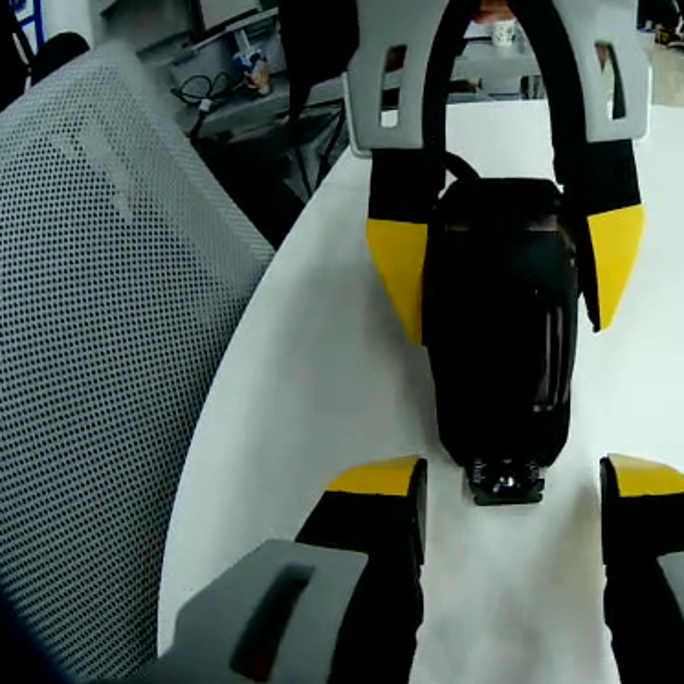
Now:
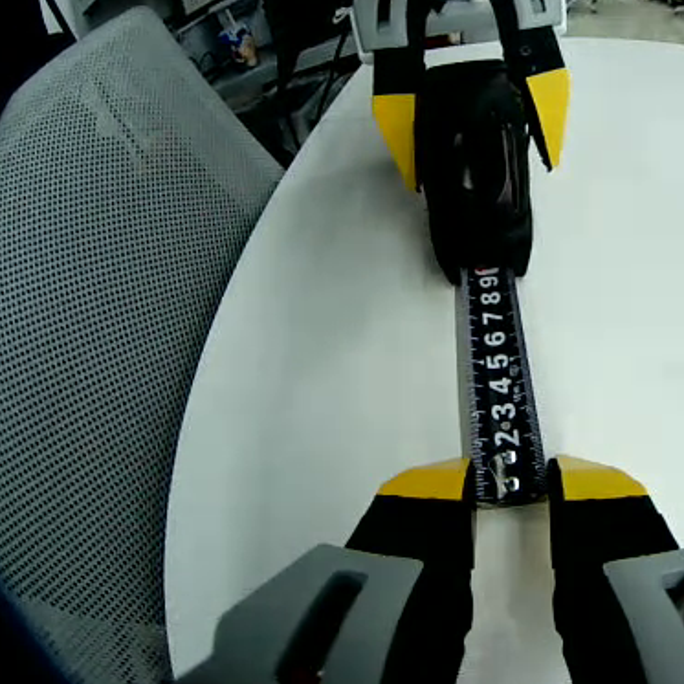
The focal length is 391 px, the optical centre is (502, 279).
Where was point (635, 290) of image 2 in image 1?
hidden
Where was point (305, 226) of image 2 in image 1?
[295, 340]
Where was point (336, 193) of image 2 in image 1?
[333, 298]
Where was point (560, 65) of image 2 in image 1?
[635, 199]
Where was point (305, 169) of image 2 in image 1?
[299, 254]
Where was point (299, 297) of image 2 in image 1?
[288, 444]
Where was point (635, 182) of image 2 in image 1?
out of view
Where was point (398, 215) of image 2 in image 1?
[407, 346]
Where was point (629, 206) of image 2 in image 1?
[682, 351]
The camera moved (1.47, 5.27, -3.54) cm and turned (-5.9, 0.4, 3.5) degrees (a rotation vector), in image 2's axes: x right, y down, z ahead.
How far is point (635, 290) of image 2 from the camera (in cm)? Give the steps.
Match in image 1: hidden, so can't triangulate
Depth ≈ 17.0 cm
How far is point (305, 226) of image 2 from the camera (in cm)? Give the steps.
Match in image 1: (295, 340)
Lens distortion: too large to triangulate
Depth ≈ 22.1 cm
